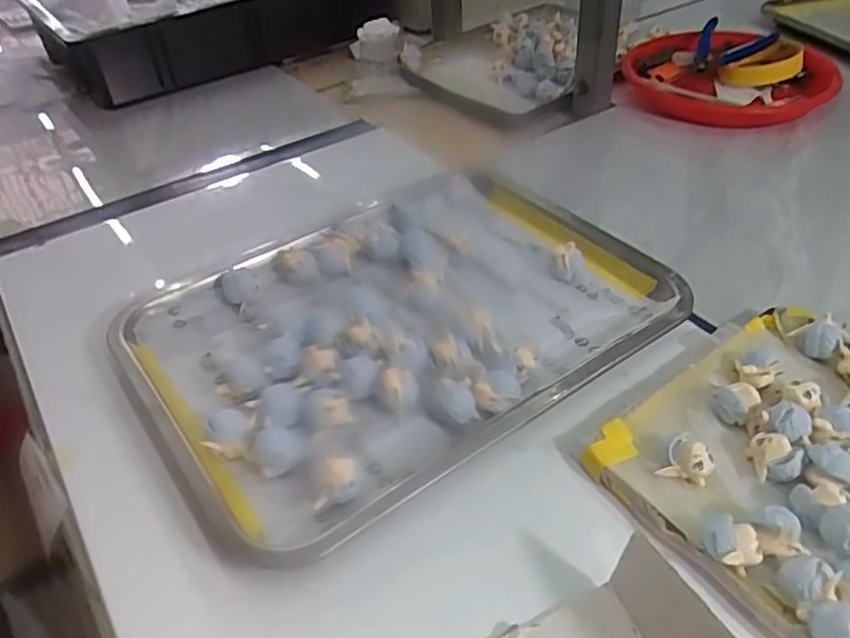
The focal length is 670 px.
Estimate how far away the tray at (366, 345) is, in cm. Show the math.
Endpoints: (209, 519), (664, 263)
Physical size ≈ 37.0 cm
Apparent size = √((664 − 209)² + (519 − 263)²) = 522 px
Distance = focal length × physical size ÷ apparent size = 670 × 37.0 ÷ 522 = 47.5 cm
